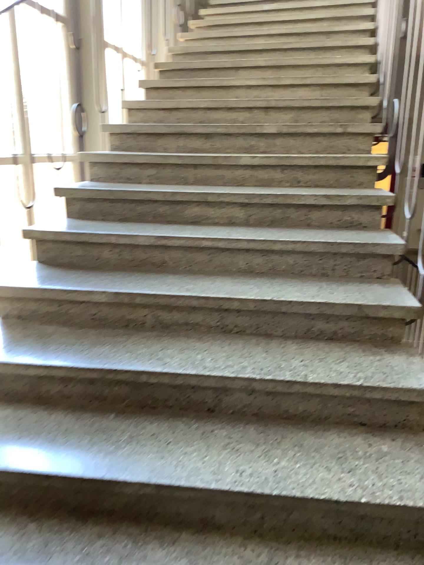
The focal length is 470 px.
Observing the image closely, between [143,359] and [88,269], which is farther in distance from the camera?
[88,269]

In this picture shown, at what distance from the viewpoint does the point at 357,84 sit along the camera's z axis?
293 cm

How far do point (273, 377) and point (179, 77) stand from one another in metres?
2.65

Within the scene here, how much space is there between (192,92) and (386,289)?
206cm

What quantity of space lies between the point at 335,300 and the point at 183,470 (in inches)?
31.4

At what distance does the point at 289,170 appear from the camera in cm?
248

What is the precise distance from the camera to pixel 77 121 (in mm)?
2604

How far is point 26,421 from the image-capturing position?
1471 mm

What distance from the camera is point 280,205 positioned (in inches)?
85.9

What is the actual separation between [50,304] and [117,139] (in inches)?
53.2

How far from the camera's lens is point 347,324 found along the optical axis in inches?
65.4

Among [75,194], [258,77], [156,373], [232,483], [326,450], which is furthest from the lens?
[258,77]

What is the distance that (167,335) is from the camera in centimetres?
173

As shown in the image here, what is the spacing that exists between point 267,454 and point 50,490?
0.59 m

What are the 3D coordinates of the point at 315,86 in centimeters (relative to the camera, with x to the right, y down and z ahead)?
(67, -122, 301)

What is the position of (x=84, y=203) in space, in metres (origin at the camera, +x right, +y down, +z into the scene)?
(-0.62, -0.36, 2.30)

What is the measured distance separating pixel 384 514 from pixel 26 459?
95 cm

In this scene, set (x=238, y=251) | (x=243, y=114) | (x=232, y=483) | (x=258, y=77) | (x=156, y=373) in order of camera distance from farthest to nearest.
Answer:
(x=258, y=77), (x=243, y=114), (x=238, y=251), (x=156, y=373), (x=232, y=483)

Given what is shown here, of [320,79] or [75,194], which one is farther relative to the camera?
[320,79]

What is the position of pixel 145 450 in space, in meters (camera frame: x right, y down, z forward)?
(-0.19, 0.49, 1.33)

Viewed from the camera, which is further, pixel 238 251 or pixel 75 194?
pixel 75 194

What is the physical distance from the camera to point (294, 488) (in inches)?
46.8

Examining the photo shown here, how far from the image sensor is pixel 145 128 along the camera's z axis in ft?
9.34
